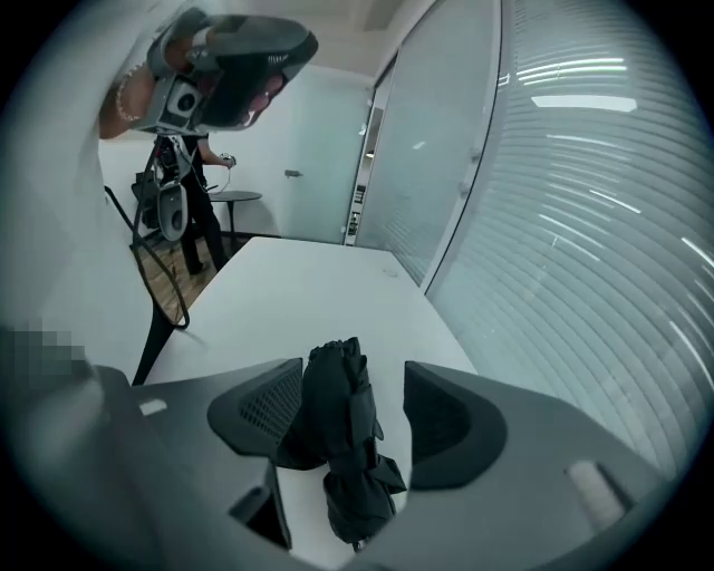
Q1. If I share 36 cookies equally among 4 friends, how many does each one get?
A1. Each friend gets 9 cookies.

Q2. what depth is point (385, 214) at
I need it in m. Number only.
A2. 0.98

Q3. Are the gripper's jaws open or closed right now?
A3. They are open.

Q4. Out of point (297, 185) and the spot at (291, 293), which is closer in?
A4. spot at (291, 293)

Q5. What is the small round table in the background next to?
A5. A person in dark clothes

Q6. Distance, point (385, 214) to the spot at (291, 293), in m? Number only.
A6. 0.81

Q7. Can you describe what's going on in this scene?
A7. A folded black umbrella lies on a white table between the jaws of a gripper. Another handheld gripper device is held up at the upper left, and a person in dark clothes stands in the background near a small round table. Frosted glass and horizontal blinds line the right side of the room.

